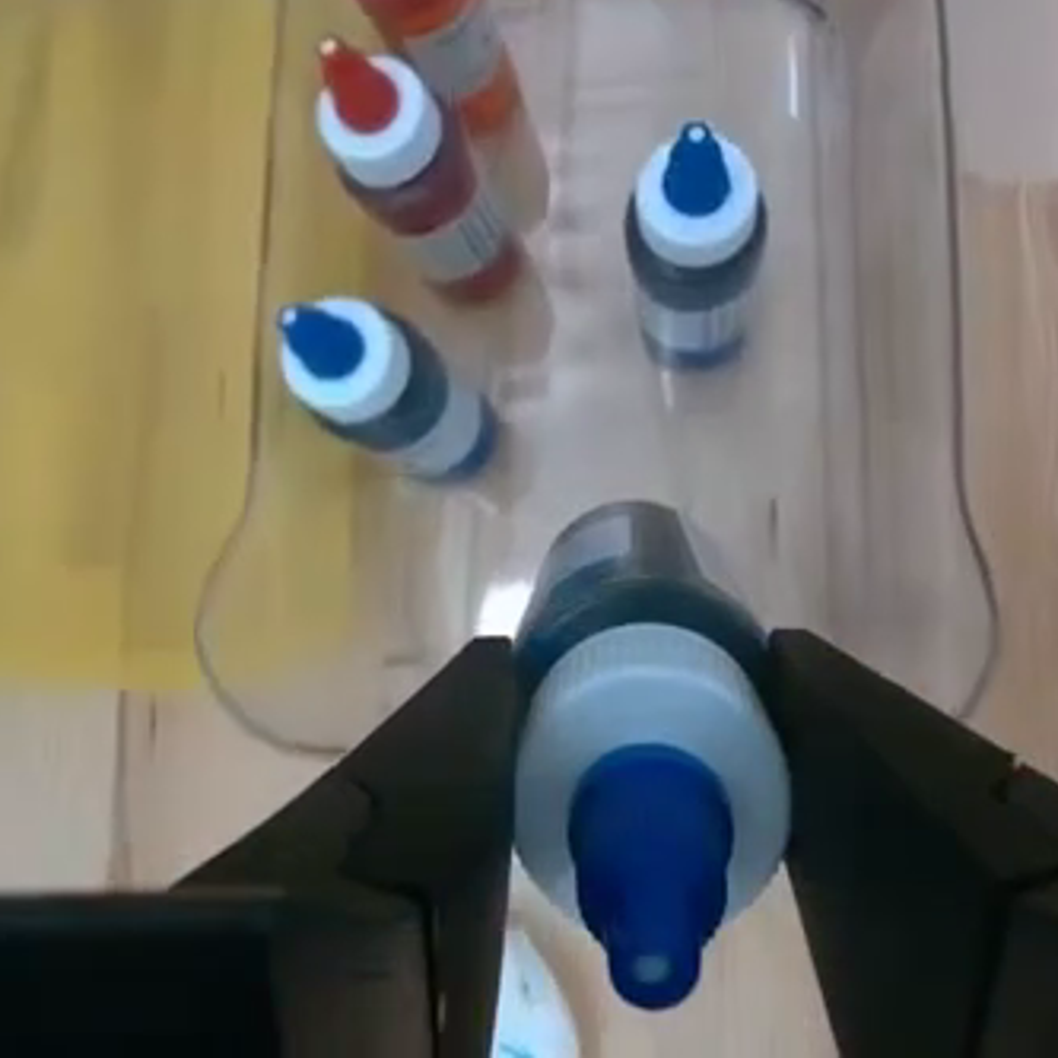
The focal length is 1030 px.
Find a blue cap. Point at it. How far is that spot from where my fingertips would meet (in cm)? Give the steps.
Where the fingertips would meet: at (651, 676), depth: about 11.0 cm
Blue cap: at (652, 818), depth: about 8.2 cm
Ahead = object depth - fingertip depth = 8.2 - 11.0 = -2.8 cm
Right of the fingertips: about -0.2 cm
Down from the fingertips: about 0.7 cm
Distance = sqrt(ahead^2 + right^2 + down^2) = sqrt((-2.8)^2 + (-0.2)^2 + 0.7^2) = 2.9 cm
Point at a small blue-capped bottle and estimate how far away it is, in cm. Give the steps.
Position in the image: (694, 220)
Edge pixels: (627, 244), (764, 244)
Size in the image = 764 - 627 = 137 px
True size: about 3.2 cm
Distance = focal length * true size / size in the image = 1030 * 3.2 / 137 = 24.1 cm
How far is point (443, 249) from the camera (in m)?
0.29
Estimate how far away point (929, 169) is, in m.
0.33
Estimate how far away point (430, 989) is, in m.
0.06
